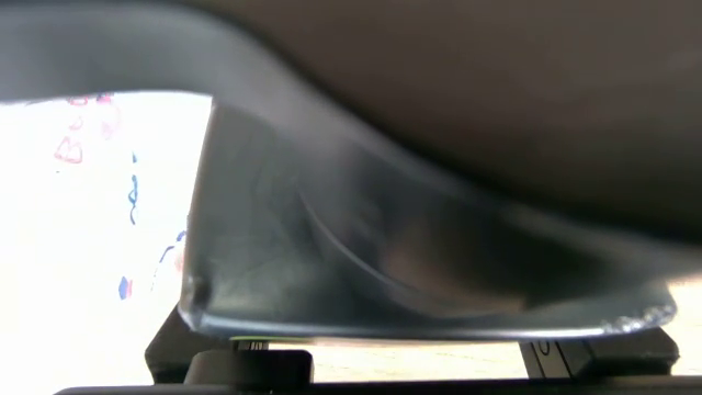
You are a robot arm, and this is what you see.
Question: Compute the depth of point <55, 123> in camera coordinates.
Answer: about 20.3 cm

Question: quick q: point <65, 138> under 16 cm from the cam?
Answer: no

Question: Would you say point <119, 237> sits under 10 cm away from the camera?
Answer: no

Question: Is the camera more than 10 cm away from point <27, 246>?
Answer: yes

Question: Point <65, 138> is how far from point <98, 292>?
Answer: about 9.1 cm

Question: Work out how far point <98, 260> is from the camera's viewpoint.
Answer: about 18.9 cm

